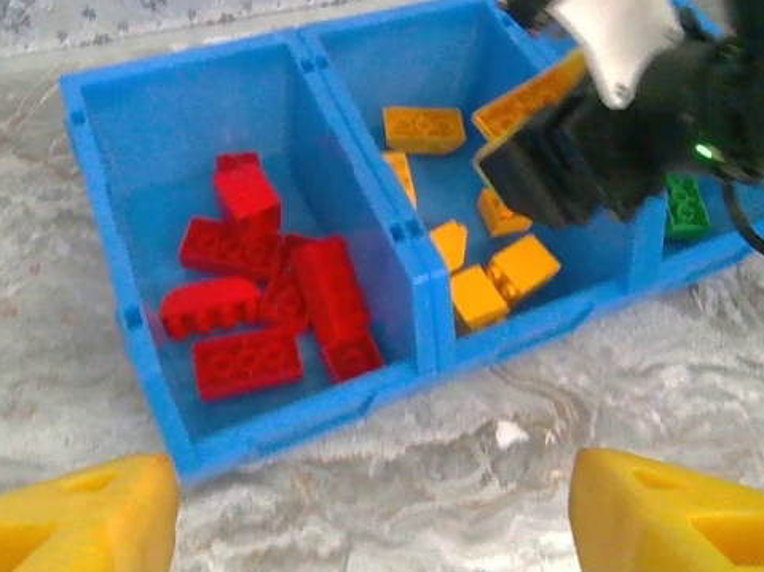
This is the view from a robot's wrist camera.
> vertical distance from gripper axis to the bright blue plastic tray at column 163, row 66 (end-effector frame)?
Up by 0.3 inches.
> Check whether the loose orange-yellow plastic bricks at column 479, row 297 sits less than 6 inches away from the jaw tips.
No.
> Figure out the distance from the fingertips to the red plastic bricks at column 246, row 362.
12.1 inches.
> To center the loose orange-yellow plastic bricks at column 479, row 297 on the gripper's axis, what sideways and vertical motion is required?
Right by 2.9 inches / down by 5.3 inches.
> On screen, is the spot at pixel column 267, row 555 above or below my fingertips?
Below.
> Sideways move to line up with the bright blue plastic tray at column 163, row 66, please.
Left by 5.0 inches.
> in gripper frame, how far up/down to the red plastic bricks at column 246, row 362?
Down by 6.2 inches.
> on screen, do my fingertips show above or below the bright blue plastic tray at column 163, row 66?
Below.
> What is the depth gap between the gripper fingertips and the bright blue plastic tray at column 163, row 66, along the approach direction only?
12.9 inches.
